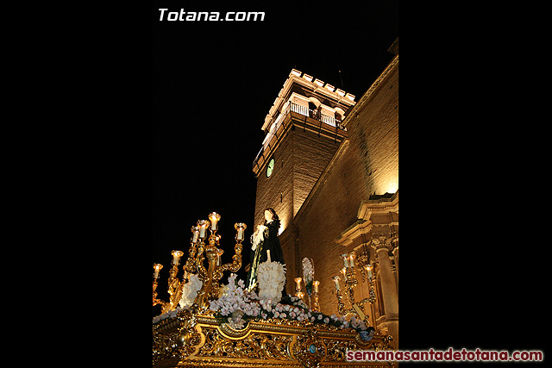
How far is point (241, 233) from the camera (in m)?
5.680
